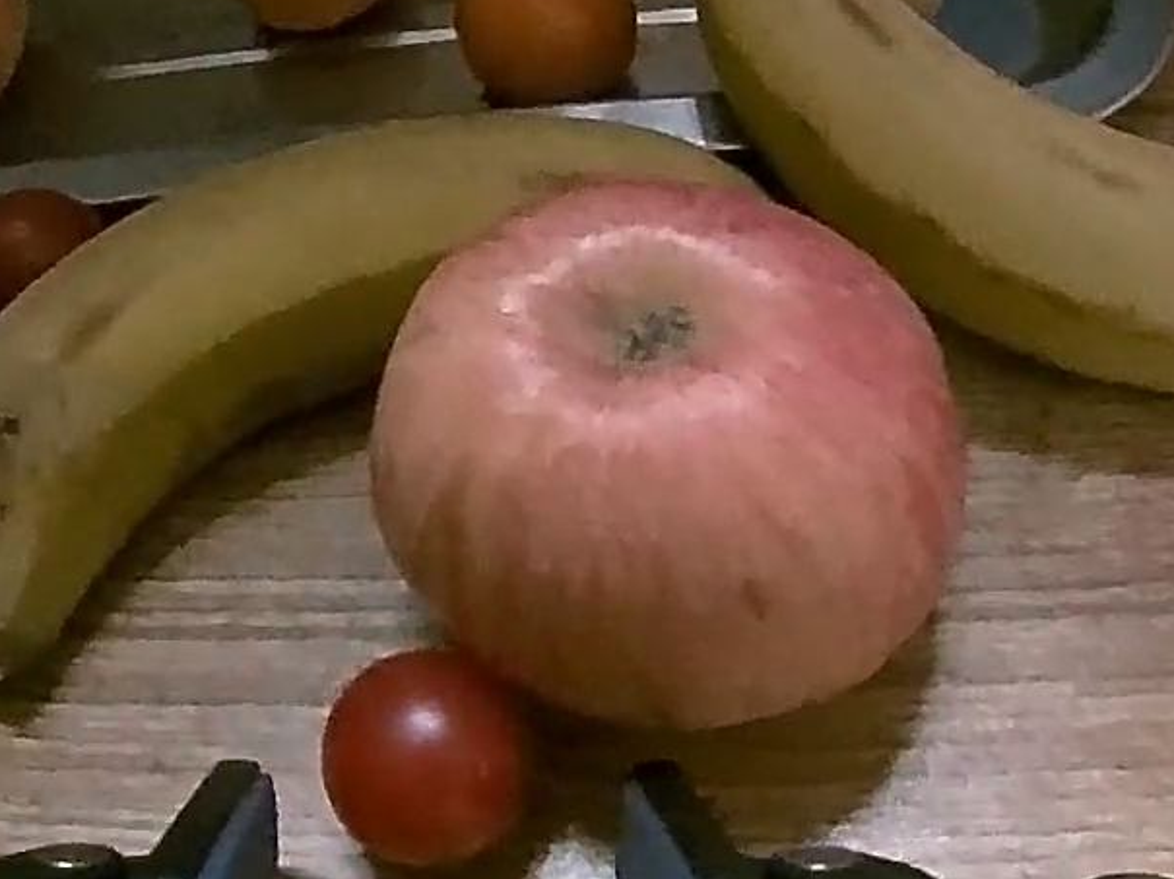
Operator: In OpenGL-style texture coordinates with v = 0 at the bottom of the image, which has the greater v, the small red cherry tomato seen at (425,755) or the pink-red upright apple?
A) the small red cherry tomato
B) the pink-red upright apple
Robot: B
Operator: Which way, left or right in the image, would the small red cherry tomato seen at (425,755) be shoved if the pink-red upright apple were pushed straight into it?
A) right
B) left
Robot: B
Operator: In a mirror-image copy of this photo, is the pink-red upright apple to the left or right of the small red cherry tomato seen at (425,755)?
A) left
B) right
Robot: A
Operator: Treated as a south-up map, would the pink-red upright apple lie to the south of the small red cherry tomato seen at (425,755)?
A) no
B) yes
Robot: B
